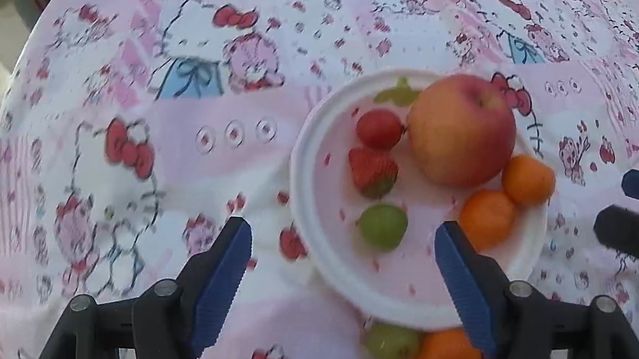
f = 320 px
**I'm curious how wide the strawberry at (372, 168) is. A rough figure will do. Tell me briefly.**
Just about 0.03 meters.

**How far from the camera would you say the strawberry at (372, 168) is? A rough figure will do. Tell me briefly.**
0.21 meters, roughly.

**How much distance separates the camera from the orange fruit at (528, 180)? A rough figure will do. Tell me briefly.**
Its depth is about 0.20 meters.

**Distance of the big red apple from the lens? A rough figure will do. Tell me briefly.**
It's 0.19 meters away.

